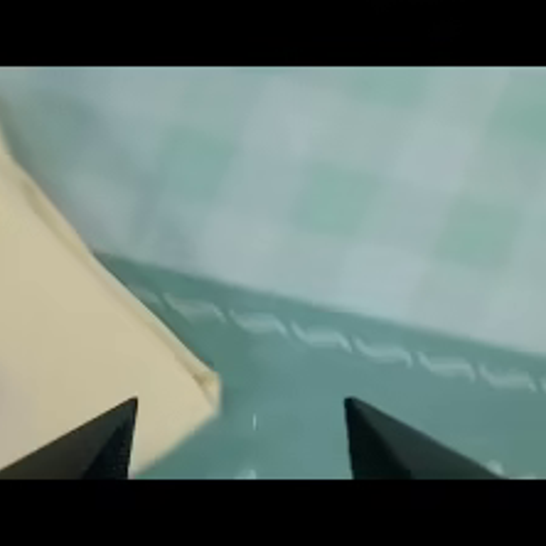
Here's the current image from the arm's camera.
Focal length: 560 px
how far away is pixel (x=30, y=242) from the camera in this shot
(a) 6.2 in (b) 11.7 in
(b)
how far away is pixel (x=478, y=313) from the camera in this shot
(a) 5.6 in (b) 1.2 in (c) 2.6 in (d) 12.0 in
(d)
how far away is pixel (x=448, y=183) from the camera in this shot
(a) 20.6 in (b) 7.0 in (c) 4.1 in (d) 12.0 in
(d)
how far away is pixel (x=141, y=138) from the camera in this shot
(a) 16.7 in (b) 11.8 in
(b)
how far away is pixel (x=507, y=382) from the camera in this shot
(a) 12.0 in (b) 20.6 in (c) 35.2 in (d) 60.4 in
(a)
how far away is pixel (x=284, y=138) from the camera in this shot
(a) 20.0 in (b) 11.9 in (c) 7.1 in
(b)
